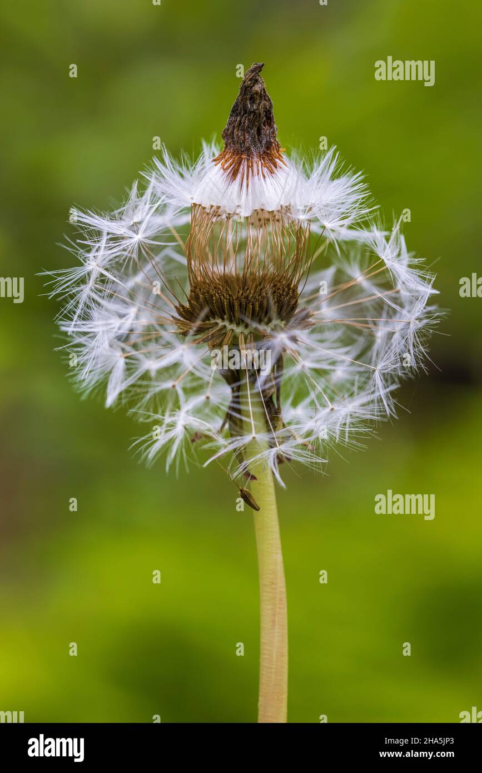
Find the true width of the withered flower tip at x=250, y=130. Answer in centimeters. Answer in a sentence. In reality, the withered flower tip at x=250, y=130 is 0.6 centimetres wide.
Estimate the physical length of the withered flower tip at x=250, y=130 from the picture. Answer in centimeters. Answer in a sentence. Tip to tip, the withered flower tip at x=250, y=130 measures about 1.4 centimetres.
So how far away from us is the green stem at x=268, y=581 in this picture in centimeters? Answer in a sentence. The camera sees the green stem at x=268, y=581 at a depth of 13.4 centimetres.
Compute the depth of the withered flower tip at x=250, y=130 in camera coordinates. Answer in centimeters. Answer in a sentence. From where the picture was taken, the withered flower tip at x=250, y=130 is about 13.3 centimetres away.
